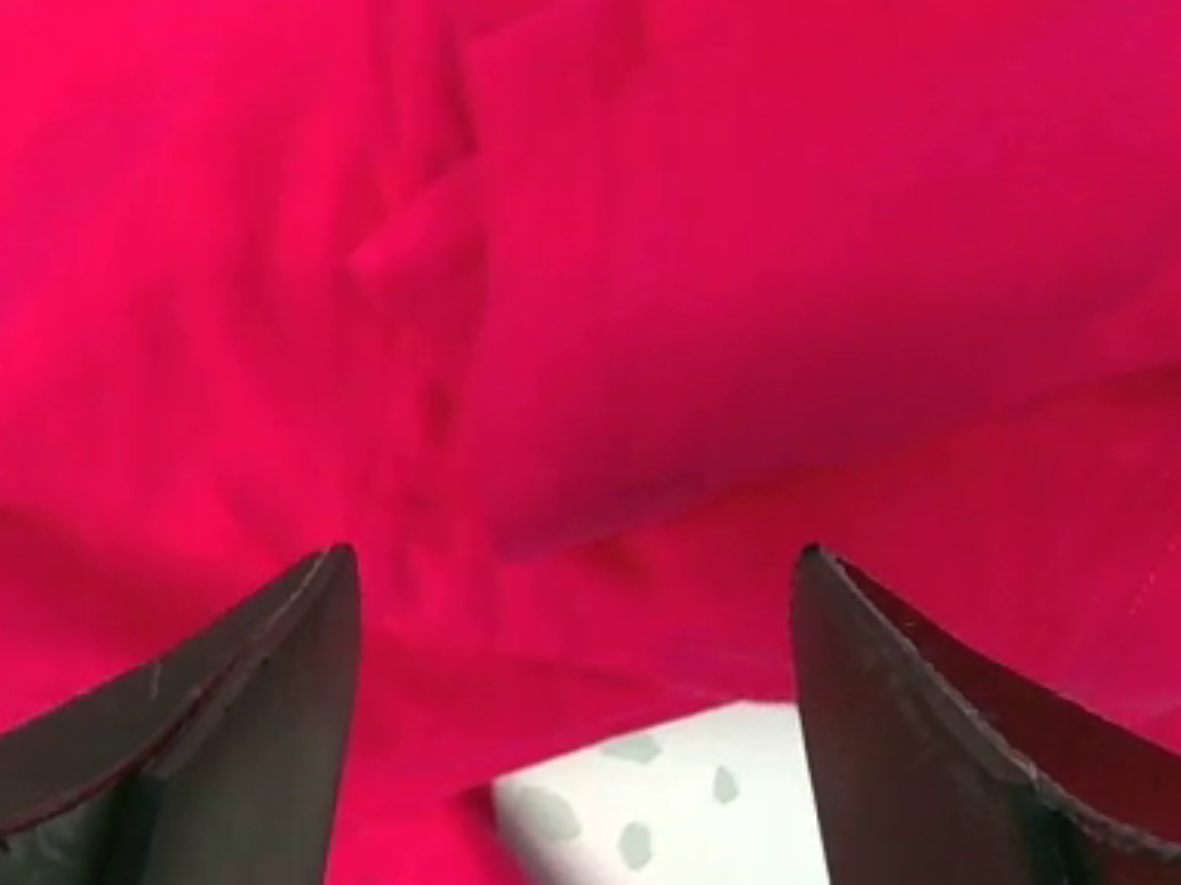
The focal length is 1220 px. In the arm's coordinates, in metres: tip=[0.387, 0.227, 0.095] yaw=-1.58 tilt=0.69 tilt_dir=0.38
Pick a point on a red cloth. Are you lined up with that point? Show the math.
Red cloth: at (932, 124)
Going straight down, the gripper lands at: (665, 477)
Gap right in the picture: about 0.038 m
Gap up in the picture: about 0.054 m
Picture right, in the arm's axes = (cos(yaw), sin(yaw)) = (cos(-1.58), sin(-1.58)) = (-0.009, -1.000)
Picture up, in the arm's axes = (-sin(yaw), cos(yaw)) = (1.000, -0.009)
Move = gap right * picture right + gap up * picture up = 0.038 * (-0.009, -1.000) + 0.054 * (1.000, -0.009) = (0.054, -0.038) m
Target = tip + move = (0.387, 0.227) + (0.054, -0.038) = (0.441, 0.189) m
Distance to move = sqrt(0.054^2 + (-0.038)^2) = 0.066 m
Lined up (within 0.02 m)? 0.066 >= 0.02, so no
